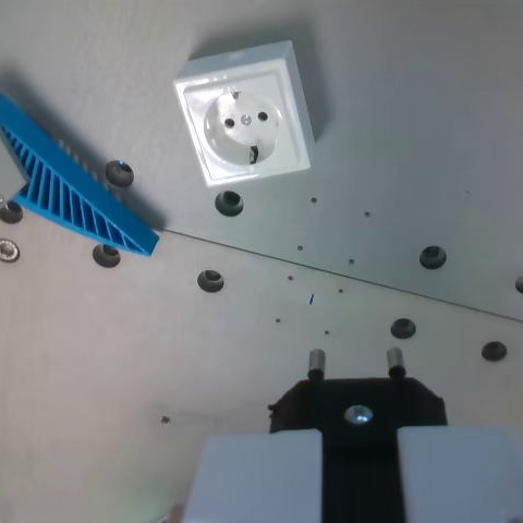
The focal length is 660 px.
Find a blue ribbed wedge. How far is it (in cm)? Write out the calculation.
Position in the image: (74, 185)
Edge pixels: (37, 214), (80, 165)
Apparent size = sqrt((80 - 37)^2 + (214 - 165)^2) = 65 px
Actual size ≈ 3.8 cm
Depth = focal length * actual size / apparent size = 660 * 3.8 / 65 = 38.6 cm
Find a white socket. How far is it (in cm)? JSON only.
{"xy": [243, 116], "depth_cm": 36.9}
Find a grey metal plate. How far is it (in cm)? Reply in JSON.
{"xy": [473, 142], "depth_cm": 41.0}
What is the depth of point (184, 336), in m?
0.478
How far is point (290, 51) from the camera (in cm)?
36.5
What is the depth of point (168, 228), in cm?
43.8
